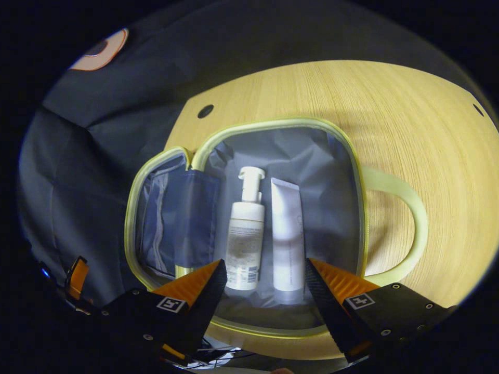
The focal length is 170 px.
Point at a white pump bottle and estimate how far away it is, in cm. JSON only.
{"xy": [245, 234], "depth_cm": 19.8}
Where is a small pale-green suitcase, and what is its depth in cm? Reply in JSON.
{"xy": [357, 171], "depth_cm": 14.0}
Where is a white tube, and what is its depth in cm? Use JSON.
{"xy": [287, 241], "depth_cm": 18.8}
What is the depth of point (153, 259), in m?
0.267
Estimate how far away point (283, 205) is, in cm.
20.2
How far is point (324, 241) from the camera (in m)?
0.188
